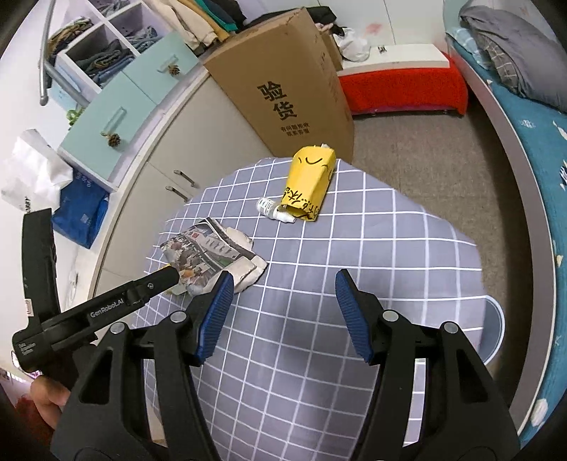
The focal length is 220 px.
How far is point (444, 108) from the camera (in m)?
0.932
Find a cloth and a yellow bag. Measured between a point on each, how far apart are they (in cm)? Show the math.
Cloth: pixel (301, 354), depth: about 21.0 cm
Yellow bag: pixel (310, 184), depth: about 25.3 cm
Gap in the image plane: about 19.2 cm
Depth gap = 25.3 - 21.0 = 4.3 cm
Distance = sqrt(gap in the image plane^2 + depth gap^2) = sqrt(19.2^2 + 4.3^2) = 19.7 cm
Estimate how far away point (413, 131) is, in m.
1.063
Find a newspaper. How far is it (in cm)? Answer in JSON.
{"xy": [212, 259], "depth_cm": 29.3}
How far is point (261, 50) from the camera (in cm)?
64.2
